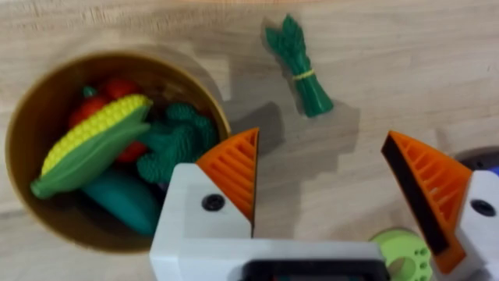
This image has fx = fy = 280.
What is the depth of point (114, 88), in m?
0.211
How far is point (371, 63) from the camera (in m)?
0.292
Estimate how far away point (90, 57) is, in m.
0.171
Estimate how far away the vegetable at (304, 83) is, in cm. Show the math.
True size ≈ 8.7 cm
Opposite edges: (281, 27), (317, 115)
Size in the image = sqrt((317 - 281)^2 + (115 - 27)^2) = 95 px
Depth = focal length * true size / size in the image = 280 * 8.7 / 95 = 25.6 cm
